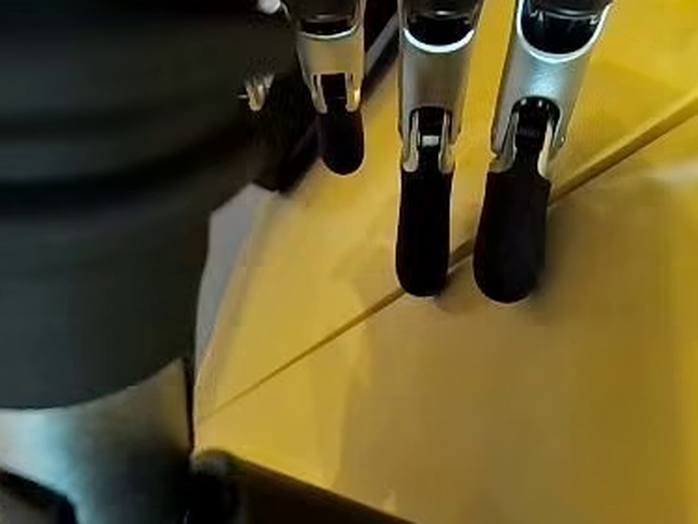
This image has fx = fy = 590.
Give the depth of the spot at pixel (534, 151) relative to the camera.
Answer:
12.2 cm
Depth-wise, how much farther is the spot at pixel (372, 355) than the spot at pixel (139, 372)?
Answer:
14.6 cm
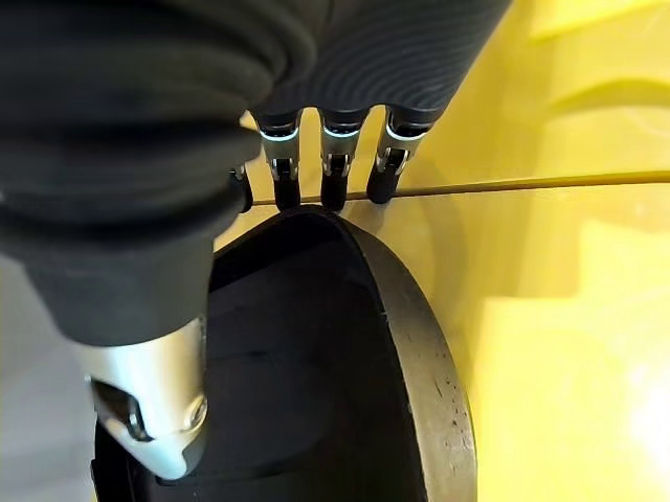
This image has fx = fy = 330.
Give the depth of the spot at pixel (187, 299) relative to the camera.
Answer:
6.8 cm
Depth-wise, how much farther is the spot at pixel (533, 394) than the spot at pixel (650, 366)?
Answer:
2.1 cm
